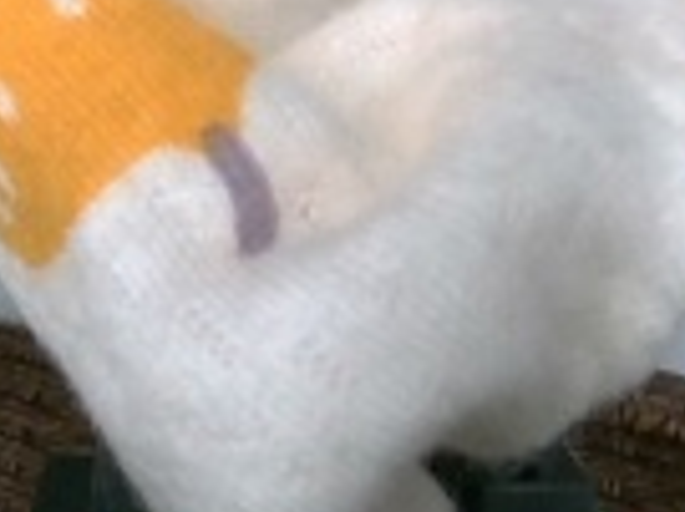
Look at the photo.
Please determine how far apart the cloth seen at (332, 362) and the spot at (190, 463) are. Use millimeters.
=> About 10 mm apart.
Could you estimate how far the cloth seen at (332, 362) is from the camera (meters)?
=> Estimated at 0.059 m.
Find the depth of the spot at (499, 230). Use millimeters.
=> I'd estimate 63 mm.
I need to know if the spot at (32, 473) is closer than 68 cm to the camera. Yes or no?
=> Yes
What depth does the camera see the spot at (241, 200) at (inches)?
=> Roughly 2.4 in.
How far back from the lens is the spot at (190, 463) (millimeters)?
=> The depth is 61 mm.
